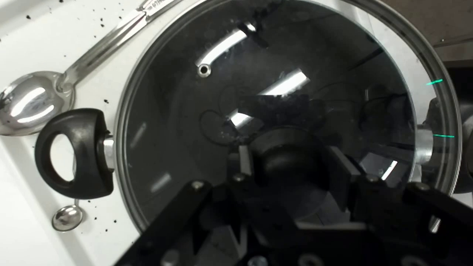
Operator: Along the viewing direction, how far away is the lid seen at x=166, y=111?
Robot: approximately 0.223 metres
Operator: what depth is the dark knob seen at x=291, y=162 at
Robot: approximately 0.161 metres
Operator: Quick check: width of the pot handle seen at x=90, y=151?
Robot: approximately 0.059 metres
